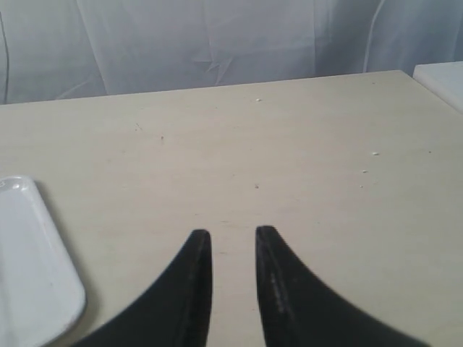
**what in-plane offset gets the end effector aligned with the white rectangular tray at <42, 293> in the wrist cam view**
16 cm left / 13 cm down

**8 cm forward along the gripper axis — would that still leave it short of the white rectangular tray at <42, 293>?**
yes

